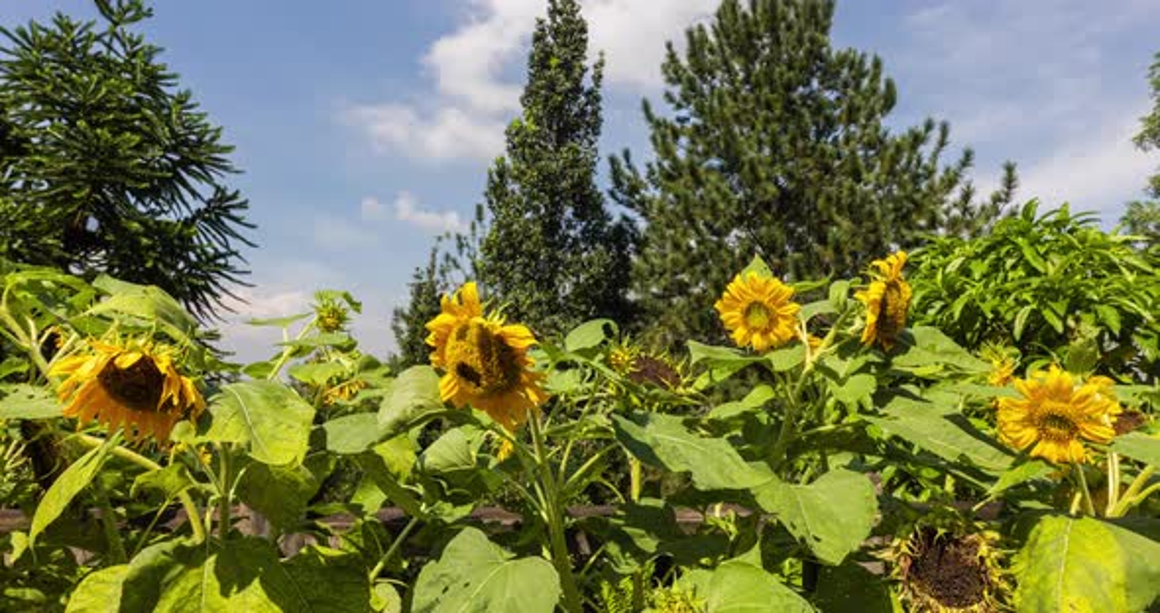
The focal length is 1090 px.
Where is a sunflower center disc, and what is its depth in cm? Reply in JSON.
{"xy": [482, 360], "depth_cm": 141.4}
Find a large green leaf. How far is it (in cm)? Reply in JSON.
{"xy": [687, 452], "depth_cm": 148.3}
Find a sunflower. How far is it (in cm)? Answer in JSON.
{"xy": [128, 388], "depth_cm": 140.1}
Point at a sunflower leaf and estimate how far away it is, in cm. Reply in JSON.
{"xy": [262, 421], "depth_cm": 139.8}
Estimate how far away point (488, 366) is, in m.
1.42
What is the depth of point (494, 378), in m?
1.43
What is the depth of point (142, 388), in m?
1.41
